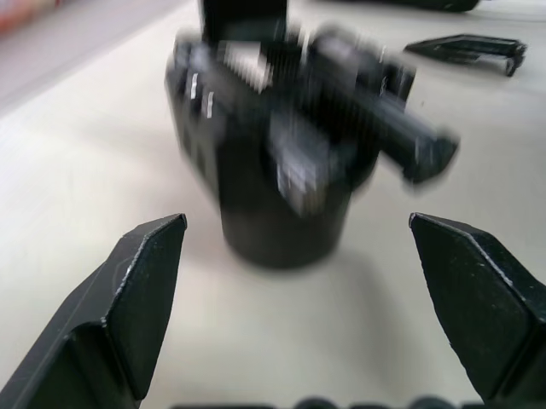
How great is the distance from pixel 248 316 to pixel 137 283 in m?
0.055

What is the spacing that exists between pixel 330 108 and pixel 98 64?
0.252 m

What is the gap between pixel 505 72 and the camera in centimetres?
22.6

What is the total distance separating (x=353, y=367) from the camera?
97 mm

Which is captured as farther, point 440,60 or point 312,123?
point 440,60

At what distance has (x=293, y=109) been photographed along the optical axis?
8.8cm

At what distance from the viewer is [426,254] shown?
0.092m

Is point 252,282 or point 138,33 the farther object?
point 138,33

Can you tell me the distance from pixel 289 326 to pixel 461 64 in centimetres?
23.4

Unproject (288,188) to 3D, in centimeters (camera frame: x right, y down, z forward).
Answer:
(0.4, -0.3, 7.3)

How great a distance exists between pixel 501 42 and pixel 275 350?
262mm

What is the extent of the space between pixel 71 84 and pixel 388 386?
0.903 feet

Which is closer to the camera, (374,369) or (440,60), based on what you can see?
(374,369)

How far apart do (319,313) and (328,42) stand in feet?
0.281

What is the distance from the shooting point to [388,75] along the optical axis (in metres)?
0.080

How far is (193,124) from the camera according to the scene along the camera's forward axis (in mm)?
95

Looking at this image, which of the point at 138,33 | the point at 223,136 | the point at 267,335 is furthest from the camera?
the point at 138,33

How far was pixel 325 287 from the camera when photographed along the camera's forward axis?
0.118 m

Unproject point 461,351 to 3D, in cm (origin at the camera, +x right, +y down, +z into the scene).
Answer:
(4.4, 3.4, 7.6)

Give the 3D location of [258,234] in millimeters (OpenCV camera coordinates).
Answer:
(-4, 10, 113)

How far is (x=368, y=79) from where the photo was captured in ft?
0.265

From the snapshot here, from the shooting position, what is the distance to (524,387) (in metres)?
0.060

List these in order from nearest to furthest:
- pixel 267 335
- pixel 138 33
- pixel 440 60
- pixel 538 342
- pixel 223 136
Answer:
pixel 538 342, pixel 223 136, pixel 267 335, pixel 440 60, pixel 138 33
